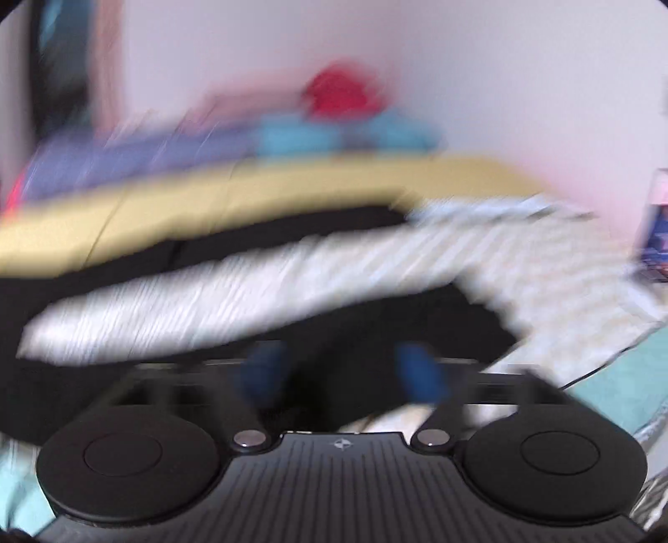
Question: The black pants at pixel [376, 330] and the spot at pixel [327, 118]: which of them is farther from the lens?
Answer: The spot at pixel [327, 118]

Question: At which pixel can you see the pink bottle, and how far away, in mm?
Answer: Not in this picture

